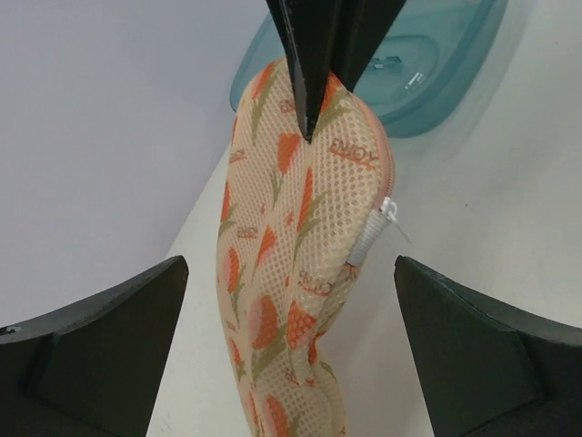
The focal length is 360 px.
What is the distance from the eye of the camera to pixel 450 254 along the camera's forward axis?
304 millimetres

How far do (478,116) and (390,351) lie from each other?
0.233m

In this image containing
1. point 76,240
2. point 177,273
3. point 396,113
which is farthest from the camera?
point 76,240

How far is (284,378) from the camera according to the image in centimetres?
17.3

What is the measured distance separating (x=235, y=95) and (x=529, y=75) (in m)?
0.368

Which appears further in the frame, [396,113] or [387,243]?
[387,243]

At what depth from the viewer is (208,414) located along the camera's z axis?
1.371 ft

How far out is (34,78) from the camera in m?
0.450

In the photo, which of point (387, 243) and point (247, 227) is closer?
point (247, 227)

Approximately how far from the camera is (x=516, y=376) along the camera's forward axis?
0.069 metres

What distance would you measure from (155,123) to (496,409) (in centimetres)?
57.9

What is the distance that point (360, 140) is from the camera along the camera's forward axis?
5.32 inches

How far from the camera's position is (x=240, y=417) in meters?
0.385

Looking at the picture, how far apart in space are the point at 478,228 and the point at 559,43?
181 mm

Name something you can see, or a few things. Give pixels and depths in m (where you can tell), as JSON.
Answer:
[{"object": "teal basin", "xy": [427, 64], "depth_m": 0.404}, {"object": "laundry bag", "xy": [286, 274]}]

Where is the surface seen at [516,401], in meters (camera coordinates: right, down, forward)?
(0.044, 0.035, 0.069)

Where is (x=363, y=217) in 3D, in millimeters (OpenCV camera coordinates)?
(26, -3, 131)

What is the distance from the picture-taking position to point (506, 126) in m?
0.314
